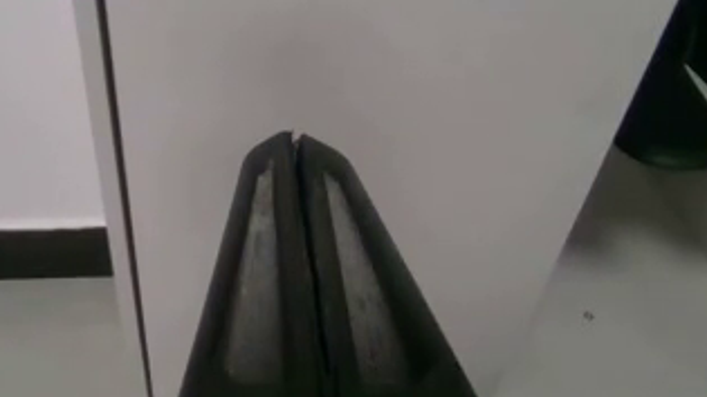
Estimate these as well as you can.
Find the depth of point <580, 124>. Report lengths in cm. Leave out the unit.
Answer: 41.6
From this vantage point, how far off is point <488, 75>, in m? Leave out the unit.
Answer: 0.380
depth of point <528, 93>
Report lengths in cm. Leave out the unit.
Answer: 39.4
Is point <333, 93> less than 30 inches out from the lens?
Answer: Yes
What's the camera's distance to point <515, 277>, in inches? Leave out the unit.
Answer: 19.6
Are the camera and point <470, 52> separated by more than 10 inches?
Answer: Yes
